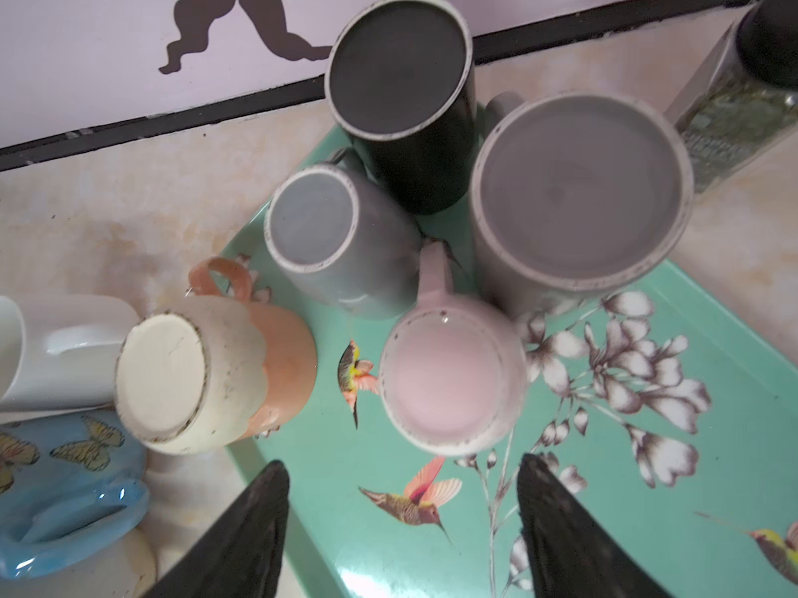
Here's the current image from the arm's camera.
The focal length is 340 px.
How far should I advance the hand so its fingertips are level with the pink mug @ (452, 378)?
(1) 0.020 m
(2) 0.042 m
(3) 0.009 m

2

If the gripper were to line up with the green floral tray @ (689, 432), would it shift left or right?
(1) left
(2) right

2

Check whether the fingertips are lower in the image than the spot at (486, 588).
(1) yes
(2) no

2

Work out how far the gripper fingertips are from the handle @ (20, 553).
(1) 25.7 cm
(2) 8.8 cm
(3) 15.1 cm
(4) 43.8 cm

1

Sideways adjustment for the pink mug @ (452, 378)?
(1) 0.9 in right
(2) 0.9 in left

1

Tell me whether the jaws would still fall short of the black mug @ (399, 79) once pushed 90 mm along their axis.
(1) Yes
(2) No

1

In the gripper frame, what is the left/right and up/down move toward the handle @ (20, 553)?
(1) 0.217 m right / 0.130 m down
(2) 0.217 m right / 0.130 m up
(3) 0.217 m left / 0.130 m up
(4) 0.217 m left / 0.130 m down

4

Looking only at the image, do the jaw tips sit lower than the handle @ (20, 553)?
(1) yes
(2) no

2

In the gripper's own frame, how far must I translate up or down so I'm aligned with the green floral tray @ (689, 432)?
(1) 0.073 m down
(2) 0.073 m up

1

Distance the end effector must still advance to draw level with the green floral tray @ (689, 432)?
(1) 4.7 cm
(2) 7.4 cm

2

